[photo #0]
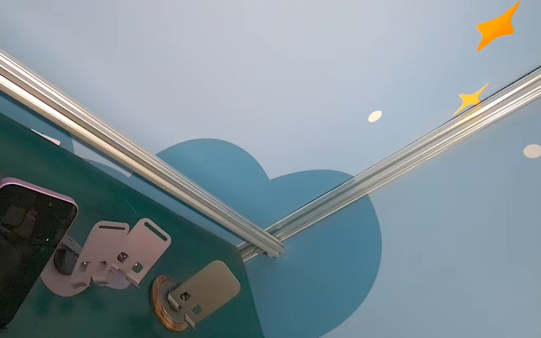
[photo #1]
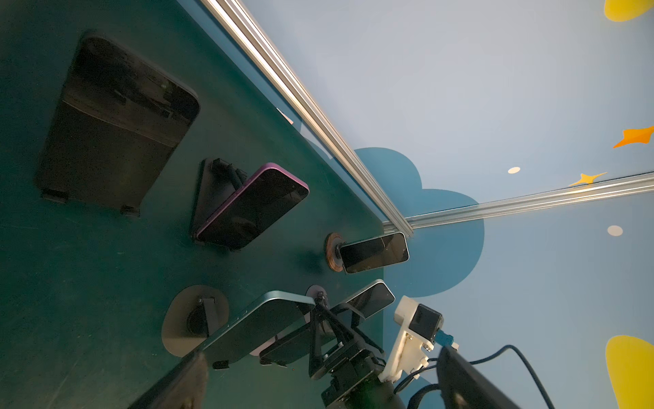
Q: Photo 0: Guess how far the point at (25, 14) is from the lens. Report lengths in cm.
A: 38.3 cm
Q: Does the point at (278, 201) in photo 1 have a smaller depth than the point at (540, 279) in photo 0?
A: yes
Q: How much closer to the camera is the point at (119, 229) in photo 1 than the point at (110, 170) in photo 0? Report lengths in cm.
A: 33.3 cm
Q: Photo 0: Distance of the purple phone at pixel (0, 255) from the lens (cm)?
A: 23.3 cm
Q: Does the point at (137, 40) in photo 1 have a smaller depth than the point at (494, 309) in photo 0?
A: yes
